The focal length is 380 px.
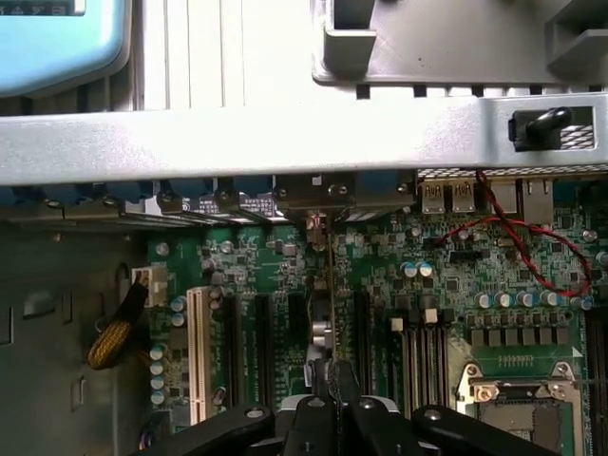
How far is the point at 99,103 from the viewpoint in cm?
26.4

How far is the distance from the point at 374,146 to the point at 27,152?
0.271ft

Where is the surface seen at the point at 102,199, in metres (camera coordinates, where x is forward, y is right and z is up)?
(0.129, -0.070, 0.011)

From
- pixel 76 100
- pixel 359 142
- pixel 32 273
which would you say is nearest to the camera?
pixel 359 142

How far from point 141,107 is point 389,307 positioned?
220 millimetres

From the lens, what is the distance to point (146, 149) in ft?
0.290

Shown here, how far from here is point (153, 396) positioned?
0.229 m

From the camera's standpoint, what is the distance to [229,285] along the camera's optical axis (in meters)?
0.240

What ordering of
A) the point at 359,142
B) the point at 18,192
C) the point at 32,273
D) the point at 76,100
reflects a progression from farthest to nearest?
the point at 76,100 > the point at 32,273 > the point at 18,192 > the point at 359,142

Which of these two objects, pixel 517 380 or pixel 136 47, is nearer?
pixel 517 380

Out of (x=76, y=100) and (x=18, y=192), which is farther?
(x=76, y=100)

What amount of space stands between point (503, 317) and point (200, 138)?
8.72 inches

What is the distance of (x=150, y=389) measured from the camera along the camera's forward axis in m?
0.242

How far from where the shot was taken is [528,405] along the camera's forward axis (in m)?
0.230

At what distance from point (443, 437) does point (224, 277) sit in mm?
171

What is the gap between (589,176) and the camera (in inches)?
8.14

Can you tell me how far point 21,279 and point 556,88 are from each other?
1.075 feet

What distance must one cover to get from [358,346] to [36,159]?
0.647ft

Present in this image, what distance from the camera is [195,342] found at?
0.226 m

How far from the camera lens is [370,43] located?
0.223m

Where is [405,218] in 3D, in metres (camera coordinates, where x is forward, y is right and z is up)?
(0.237, 0.065, 0.009)

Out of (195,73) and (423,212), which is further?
(195,73)

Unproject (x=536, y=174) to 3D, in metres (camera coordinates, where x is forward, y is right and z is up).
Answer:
(0.200, 0.126, 0.031)
